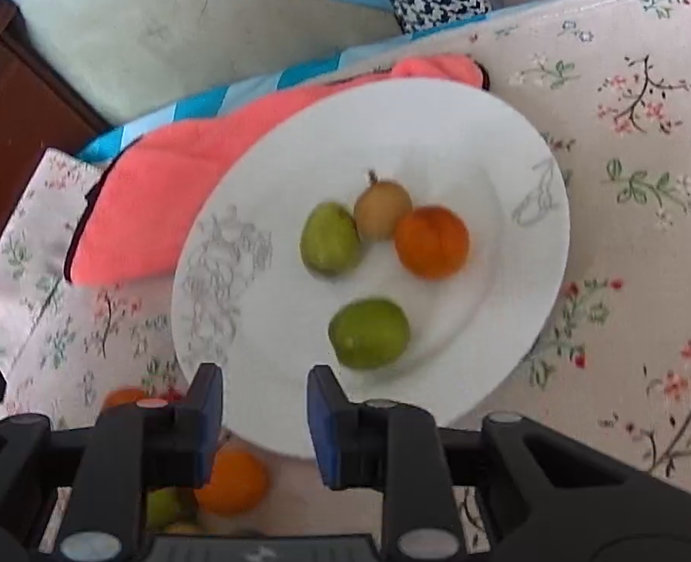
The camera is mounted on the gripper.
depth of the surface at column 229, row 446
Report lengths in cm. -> 26.0 centimetres
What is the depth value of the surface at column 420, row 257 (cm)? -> 23.7 centimetres
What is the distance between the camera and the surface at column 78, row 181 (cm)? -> 46.5 centimetres
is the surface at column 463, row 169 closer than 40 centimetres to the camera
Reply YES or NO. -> YES
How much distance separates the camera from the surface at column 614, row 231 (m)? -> 0.231 metres
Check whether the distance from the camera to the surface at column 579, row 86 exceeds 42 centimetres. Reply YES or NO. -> NO
